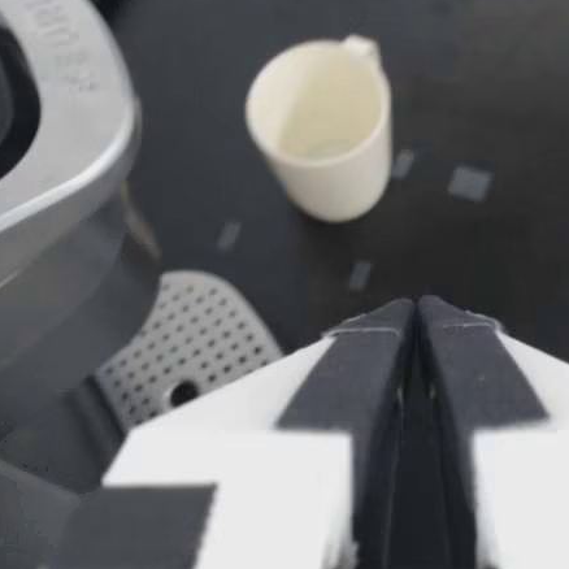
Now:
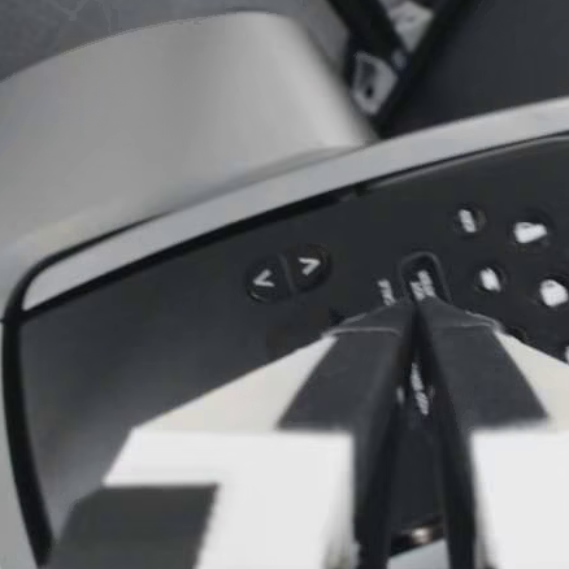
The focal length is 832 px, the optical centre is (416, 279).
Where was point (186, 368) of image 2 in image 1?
out of view
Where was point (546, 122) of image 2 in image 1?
out of view
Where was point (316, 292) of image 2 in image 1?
out of view
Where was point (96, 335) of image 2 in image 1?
out of view
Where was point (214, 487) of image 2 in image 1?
on the gripper
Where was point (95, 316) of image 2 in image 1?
out of view
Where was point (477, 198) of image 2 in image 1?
out of view
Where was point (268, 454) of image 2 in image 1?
on the gripper
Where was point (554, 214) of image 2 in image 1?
out of view
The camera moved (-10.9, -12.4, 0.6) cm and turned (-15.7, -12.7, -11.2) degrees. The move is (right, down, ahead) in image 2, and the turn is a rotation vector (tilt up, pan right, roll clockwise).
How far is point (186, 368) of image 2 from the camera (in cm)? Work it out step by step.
Same point in image 1: out of view, so can't triangulate
Depth: about 20.0 cm
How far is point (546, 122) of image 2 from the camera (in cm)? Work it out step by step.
Same point in image 1: out of view, so can't triangulate
Depth: about 20.4 cm
